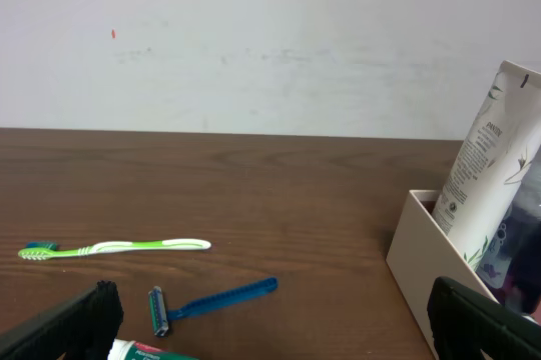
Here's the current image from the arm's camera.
Query: If the toothbrush at column 40, row 250 were nudged slightly to the right from the camera's view, would the toothbrush at column 40, row 250 and the blue razor at column 207, row 304 end up closer together or further apart?
Result: Closer together.
Query: If the photo were cut vertically halfway between the blue razor at column 207, row 304 and the toothbrush at column 40, row 250, would the toothbrush at column 40, row 250 be on the left or right piece?
Result: Left.
